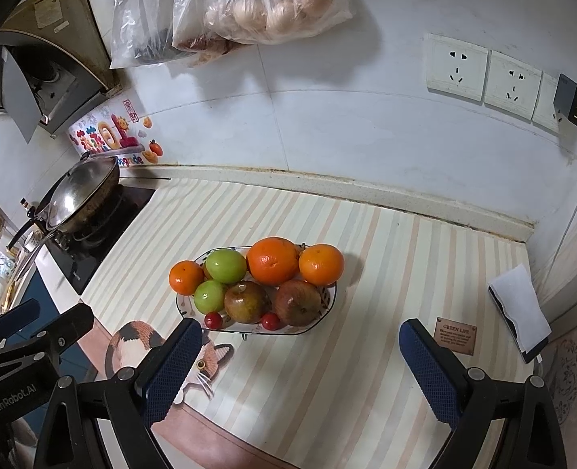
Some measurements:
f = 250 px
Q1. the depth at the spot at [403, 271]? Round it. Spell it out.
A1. thirty-eight centimetres

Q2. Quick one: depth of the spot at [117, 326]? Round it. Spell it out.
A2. forty-two centimetres

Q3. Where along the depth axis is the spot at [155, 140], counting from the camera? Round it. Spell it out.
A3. sixty-four centimetres

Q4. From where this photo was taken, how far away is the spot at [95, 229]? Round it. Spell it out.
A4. fifty-eight centimetres

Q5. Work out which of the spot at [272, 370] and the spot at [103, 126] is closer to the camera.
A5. the spot at [272, 370]

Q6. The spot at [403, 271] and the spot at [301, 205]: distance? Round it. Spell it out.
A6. twenty-five centimetres

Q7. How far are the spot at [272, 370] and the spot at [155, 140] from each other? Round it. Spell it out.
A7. sixty-nine centimetres

